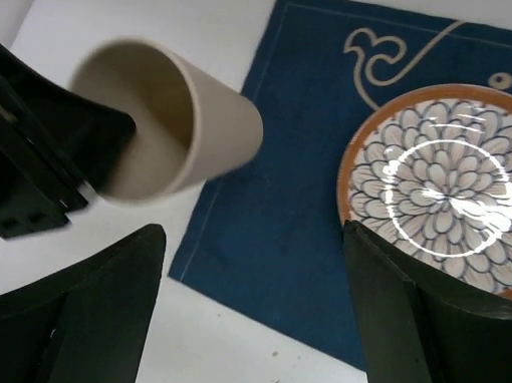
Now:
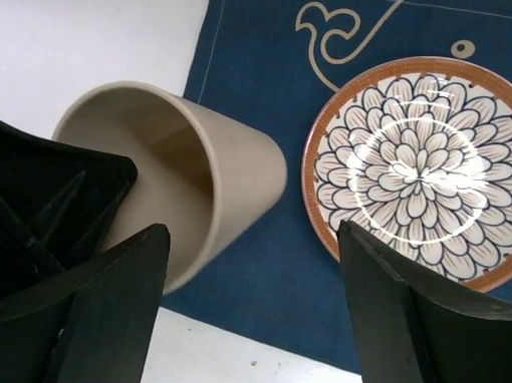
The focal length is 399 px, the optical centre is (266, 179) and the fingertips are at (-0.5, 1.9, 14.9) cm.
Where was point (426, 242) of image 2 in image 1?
[449, 255]
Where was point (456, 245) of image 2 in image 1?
[478, 262]
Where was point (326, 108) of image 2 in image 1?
[366, 124]
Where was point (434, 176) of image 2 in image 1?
[462, 196]
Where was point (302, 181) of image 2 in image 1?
[337, 188]
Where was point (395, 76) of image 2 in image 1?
[433, 100]
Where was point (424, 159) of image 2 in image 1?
[454, 179]
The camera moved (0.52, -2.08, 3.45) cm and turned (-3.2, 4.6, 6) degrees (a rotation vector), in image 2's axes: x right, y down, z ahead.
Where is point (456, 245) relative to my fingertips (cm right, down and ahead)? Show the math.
Match in image 1: (478, 262)
Lens distortion: small
With the camera's turn undone = (478, 262) rotated by (3.2, -4.6, -6) degrees = (443, 216)
Parallax in y = 216 - 245 = -29 px
Pixels from centre = 216 - 179 = 37 px
Depth = (focal length * move down - pixels from centre * move ahead) / parallax = (399 * (-2.08) - 37 * 3.45) / (-29) = (-829.92 - 127.65) / (-29) = -957.57 / (-29) = 33.0 cm
Right of the camera = (x - centre x) * depth / focal length = (456 - 266) * 33.0 / 399 = 15.7 cm
Down from the camera = (y - centre y) * depth / focal length = (245 - 179) * 33.0 / 399 = 5.5 cm
Offset = (right, down, depth) - fingertips = (15.7, 5.5, 33.0) - (-0.5, 1.9, 14.9) = (16.2, 3.6, 18.1) cm
Between the fingers? no
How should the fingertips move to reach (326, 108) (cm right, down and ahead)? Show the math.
Match in image 1: (366, 124)
Lens distortion: small, but the point shifts too little to triangulate reliably
Estimated depth: about 35.2 cm
Right of the camera = (x - centre x) * depth / focal length = (326 - 266) * 35.2 / 399 = 5.3 cm
Down from the camera = (y - centre y) * depth / focal length = (108 - 179) * 35.2 / 399 = -6.3 cm
Offset = (right, down, depth) - fingertips = (5.3, -6.3, 35.2) - (-0.5, 1.9, 14.9) = (5.8, -8.2, 20.3) cm
Between the fingers? no
